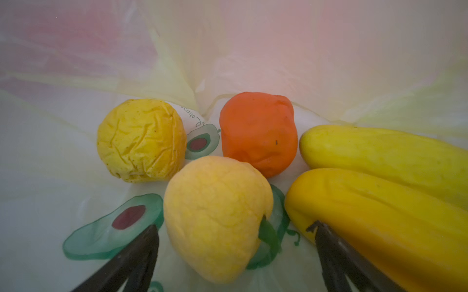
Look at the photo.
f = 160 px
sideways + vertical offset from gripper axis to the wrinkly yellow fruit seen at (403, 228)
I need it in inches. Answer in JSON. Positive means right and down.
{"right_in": 3.3, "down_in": -0.5}
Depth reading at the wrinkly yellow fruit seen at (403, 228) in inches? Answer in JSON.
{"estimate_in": 3.2}
